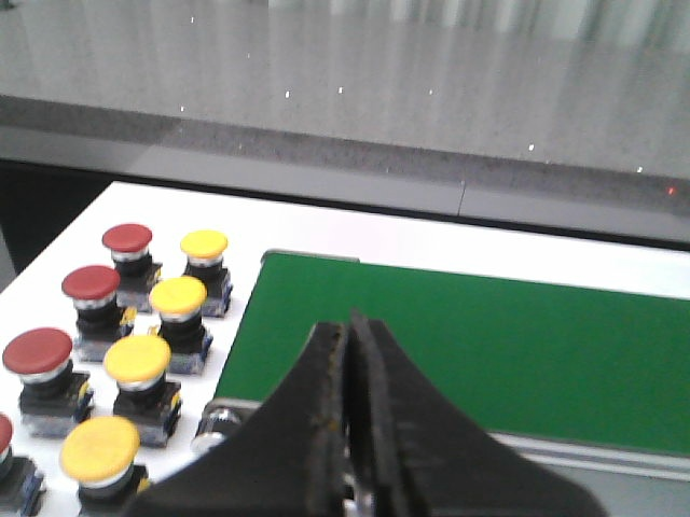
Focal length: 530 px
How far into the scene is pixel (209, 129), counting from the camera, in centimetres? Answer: around 58.8 cm
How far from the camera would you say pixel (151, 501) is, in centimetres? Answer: around 5.4 cm
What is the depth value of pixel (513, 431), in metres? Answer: around 0.310 m
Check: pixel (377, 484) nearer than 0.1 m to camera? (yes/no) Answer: yes
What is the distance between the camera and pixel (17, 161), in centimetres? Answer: around 65.7 cm
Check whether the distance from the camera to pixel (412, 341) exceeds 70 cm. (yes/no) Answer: no
